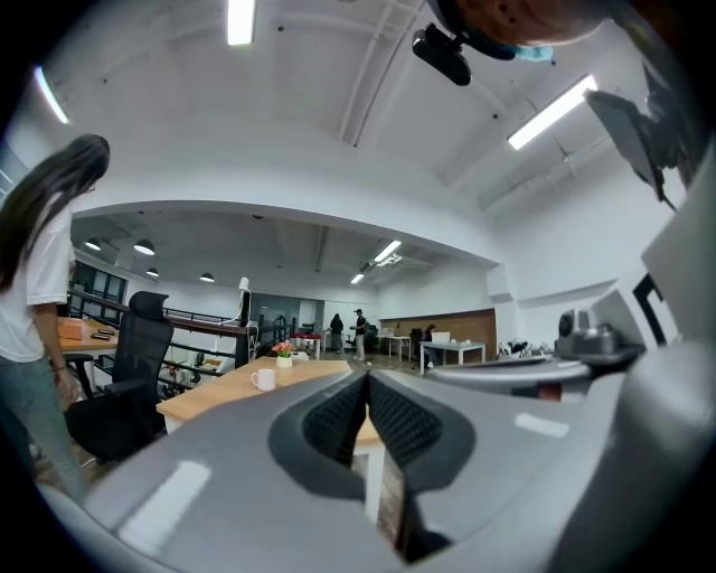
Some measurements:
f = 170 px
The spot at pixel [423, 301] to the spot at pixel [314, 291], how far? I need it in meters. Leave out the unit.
3.51
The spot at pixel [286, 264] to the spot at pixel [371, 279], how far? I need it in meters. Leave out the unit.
3.15
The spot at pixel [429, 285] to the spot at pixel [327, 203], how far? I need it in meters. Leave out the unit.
3.67
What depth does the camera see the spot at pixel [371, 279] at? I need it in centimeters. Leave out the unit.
643
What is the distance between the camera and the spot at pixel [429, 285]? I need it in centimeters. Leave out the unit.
439
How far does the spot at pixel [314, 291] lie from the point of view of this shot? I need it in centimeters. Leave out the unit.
566
